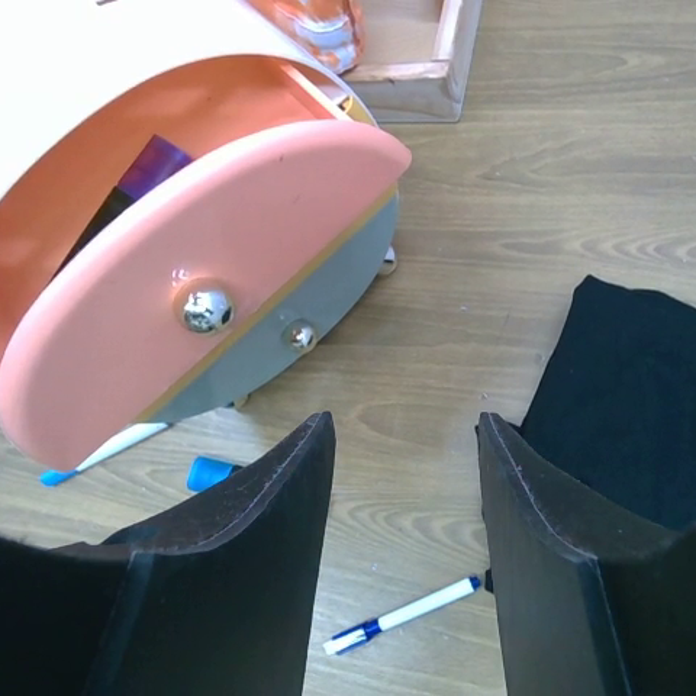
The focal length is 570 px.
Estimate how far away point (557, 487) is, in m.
0.093
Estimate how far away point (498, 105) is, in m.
0.464
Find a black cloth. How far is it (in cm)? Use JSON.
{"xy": [689, 421], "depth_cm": 34.9}
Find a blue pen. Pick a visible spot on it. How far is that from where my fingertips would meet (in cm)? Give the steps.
Where the fingertips would meet: pixel (404, 426), depth ~ 14.9 cm
Blue pen: pixel (360, 634), depth ~ 37.1 cm
Ahead = object depth - fingertip depth = 37.1 - 14.9 = 22.2 cm
Right of the fingertips ~ -3.8 cm
Down from the fingertips ~ 16.6 cm
Distance = sqrt(ahead**2 + right**2 + down**2) = sqrt(22.2**2 + (-3.8)**2 + 16.6**2) = 28.0 cm
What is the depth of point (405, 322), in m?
0.432
